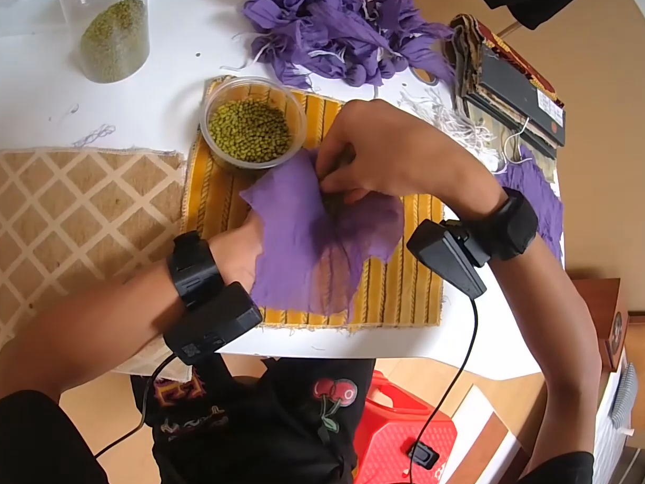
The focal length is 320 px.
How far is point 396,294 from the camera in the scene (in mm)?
350

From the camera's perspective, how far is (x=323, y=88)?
0.352 m

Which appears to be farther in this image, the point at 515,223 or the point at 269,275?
the point at 269,275

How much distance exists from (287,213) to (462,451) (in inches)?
63.58

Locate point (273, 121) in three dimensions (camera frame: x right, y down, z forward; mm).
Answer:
(-46, -116, 293)

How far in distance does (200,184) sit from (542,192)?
1.821 ft

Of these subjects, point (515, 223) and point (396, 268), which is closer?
point (515, 223)

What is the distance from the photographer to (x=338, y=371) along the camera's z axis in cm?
53.8

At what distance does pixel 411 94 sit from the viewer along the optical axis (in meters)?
0.407

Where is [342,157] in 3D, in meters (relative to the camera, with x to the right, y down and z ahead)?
(0.018, -0.072, 0.270)

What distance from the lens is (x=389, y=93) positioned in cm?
39.3

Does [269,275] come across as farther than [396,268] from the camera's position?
No

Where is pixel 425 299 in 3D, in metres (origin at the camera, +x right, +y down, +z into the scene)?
(0.122, 0.067, 0.366)

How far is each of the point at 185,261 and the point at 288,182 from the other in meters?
0.101

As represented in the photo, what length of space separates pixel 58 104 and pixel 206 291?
0.268 meters

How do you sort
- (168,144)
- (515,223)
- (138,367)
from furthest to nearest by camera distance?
(168,144), (138,367), (515,223)

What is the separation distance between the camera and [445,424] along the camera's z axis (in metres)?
0.674

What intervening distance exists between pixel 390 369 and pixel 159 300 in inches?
43.60

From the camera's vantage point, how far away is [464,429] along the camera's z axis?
1231 millimetres

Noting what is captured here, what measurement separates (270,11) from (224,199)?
216mm

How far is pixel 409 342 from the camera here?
1.139 ft

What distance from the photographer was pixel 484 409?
128.7 centimetres

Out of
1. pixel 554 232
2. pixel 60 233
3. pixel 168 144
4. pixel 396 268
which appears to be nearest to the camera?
pixel 60 233
